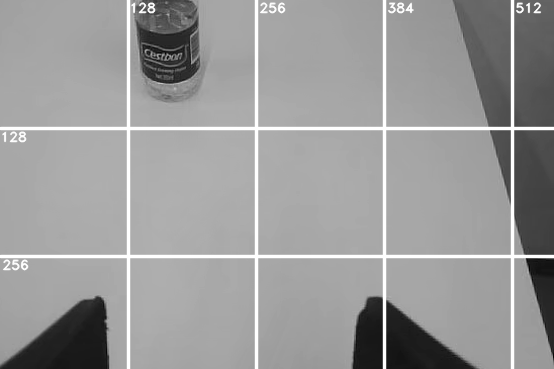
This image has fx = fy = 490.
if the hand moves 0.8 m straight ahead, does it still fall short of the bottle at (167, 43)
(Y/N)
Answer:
N.
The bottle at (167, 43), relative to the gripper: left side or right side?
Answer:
Left.
